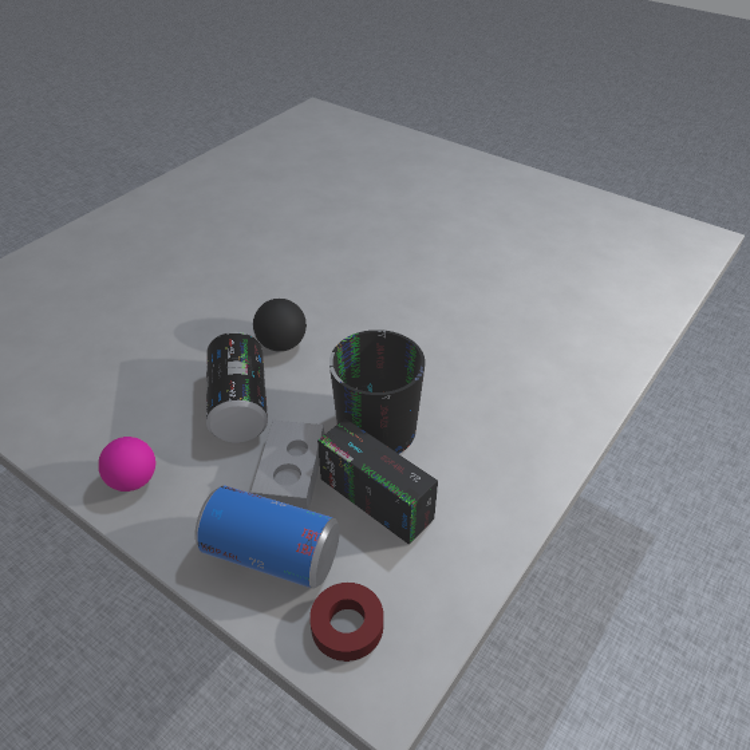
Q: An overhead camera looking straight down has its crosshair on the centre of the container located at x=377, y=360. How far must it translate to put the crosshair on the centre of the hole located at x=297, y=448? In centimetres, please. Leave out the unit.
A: 10.0
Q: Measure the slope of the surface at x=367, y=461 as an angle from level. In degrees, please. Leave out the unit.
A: 0
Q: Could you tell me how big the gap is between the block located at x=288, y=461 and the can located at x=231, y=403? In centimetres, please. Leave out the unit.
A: 0.5
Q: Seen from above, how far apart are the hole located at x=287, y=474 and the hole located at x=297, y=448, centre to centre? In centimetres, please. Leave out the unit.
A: 3.6
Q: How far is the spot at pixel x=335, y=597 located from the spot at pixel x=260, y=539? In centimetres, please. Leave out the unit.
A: 8.6
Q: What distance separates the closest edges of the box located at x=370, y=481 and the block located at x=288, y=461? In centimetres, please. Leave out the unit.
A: 0.5
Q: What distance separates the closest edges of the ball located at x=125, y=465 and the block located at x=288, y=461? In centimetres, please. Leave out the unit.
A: 10.8
